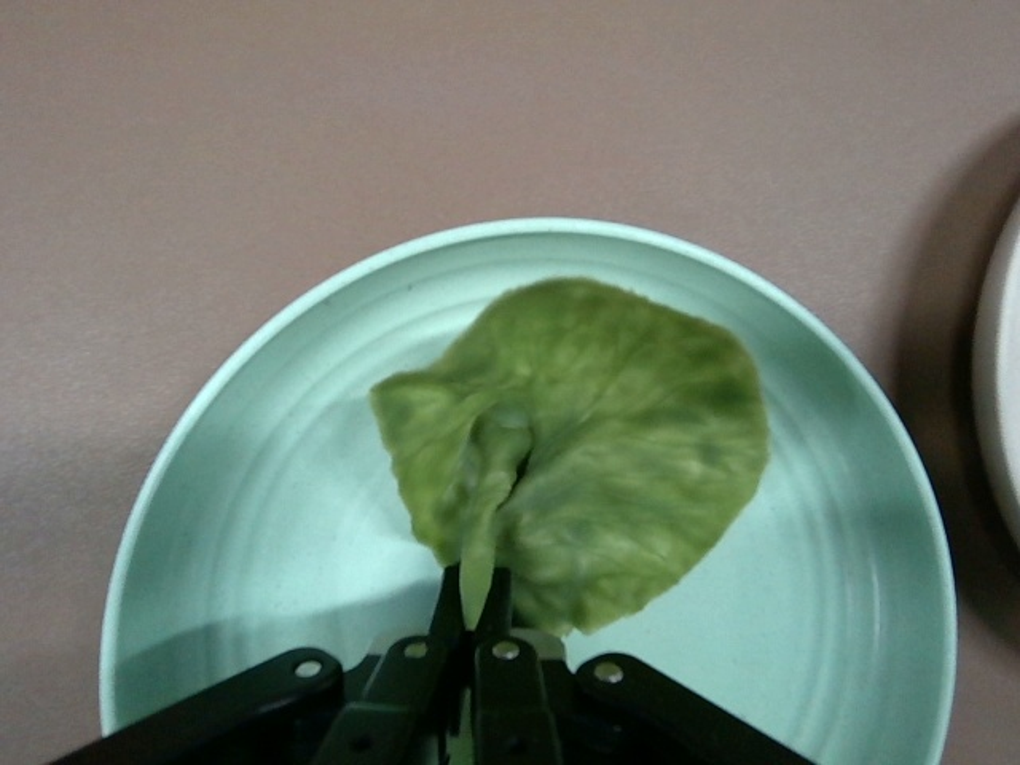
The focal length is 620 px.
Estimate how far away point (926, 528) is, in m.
0.163
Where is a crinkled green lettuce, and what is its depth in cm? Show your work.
Location: (579, 447)
Opposite edges: (421, 539), (745, 351)
Span in pixels = sqrt((745 - 421)^2 + (539 - 351)^2) = 375 px
True span: about 9.5 cm
Depth = focal length * true span / span in pixels = 620 * 9.5 / 375 = 15.7 cm
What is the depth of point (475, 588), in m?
0.146
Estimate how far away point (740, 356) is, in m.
0.160
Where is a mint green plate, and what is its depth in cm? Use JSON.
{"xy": [266, 545], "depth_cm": 15.0}
